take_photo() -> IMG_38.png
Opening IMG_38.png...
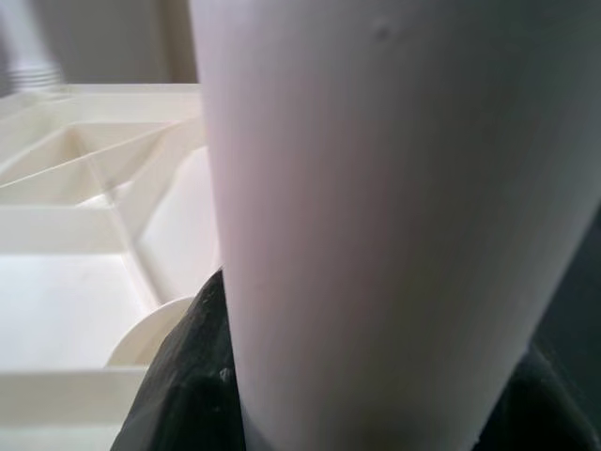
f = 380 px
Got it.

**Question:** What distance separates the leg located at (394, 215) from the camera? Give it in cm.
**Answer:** ~4.4 centimetres

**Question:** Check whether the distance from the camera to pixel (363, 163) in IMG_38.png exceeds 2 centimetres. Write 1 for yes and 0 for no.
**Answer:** 1

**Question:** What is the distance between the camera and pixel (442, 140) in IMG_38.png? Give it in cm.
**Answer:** ~4.0 centimetres

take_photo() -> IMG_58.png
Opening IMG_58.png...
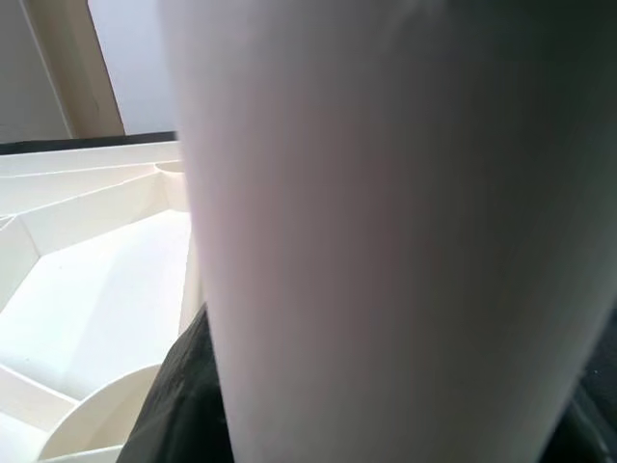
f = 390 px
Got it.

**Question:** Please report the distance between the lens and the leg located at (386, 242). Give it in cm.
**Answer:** ~4.8 centimetres

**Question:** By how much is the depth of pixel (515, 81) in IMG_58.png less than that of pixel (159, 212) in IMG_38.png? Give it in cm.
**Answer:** 18.8 centimetres

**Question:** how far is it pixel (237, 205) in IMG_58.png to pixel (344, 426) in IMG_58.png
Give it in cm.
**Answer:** ~3.8 centimetres

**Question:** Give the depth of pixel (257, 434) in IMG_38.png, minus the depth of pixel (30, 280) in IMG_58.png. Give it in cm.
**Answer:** -18.3 centimetres

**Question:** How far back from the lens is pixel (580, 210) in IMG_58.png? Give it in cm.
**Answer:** ~5.0 centimetres

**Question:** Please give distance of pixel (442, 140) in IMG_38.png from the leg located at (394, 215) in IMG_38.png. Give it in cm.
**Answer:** ~1.0 centimetres

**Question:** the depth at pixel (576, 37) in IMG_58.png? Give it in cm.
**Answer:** ~3.9 centimetres

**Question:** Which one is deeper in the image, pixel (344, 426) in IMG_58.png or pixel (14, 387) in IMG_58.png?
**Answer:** Pixel (14, 387) in IMG_58.png

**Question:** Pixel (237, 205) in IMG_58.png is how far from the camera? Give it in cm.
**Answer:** ~5.5 centimetres

